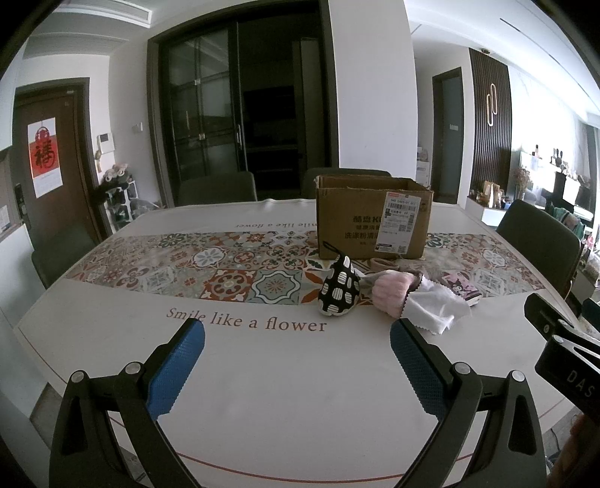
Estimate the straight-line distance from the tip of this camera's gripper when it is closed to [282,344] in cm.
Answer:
19.4

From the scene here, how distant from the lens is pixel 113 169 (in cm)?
159.6

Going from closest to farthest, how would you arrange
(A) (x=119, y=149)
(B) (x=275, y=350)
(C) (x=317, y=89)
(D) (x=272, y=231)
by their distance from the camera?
(B) (x=275, y=350) → (D) (x=272, y=231) → (C) (x=317, y=89) → (A) (x=119, y=149)

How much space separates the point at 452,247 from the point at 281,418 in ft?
1.798

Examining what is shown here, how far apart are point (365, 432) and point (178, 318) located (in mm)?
331

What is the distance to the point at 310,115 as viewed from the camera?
154.3 centimetres

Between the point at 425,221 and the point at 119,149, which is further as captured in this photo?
the point at 119,149

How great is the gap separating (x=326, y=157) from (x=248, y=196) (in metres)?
0.970

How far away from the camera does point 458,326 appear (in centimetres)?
28.9

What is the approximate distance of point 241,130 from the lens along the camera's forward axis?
1.569 meters

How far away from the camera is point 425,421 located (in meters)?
0.178

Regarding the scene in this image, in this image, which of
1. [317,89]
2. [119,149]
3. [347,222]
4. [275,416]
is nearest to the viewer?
[275,416]

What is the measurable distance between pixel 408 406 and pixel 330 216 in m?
0.344

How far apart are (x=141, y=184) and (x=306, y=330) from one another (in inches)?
86.83

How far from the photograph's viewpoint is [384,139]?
55.67 inches

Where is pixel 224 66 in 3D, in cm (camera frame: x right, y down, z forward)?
(-57.6, -150.1, 130.6)

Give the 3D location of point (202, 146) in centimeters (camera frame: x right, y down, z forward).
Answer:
(-80.0, -92.2, 167.8)

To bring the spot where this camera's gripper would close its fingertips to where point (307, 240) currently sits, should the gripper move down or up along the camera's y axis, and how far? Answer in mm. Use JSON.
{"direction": "up", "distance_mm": 71}

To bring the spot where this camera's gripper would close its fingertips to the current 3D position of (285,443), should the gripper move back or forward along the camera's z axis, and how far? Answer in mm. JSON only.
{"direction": "forward", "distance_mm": 50}

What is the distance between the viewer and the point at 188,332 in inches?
3.56

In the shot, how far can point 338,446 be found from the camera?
174mm

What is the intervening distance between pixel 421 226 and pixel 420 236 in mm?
24

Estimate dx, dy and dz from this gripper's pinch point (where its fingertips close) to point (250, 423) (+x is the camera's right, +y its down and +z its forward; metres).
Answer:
(-0.052, 0.150, 0.070)

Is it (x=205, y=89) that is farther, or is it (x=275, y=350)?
(x=205, y=89)

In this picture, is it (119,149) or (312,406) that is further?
(119,149)

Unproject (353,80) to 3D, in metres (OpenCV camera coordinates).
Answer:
(0.384, -1.203, 1.221)

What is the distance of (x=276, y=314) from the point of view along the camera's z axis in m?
0.355
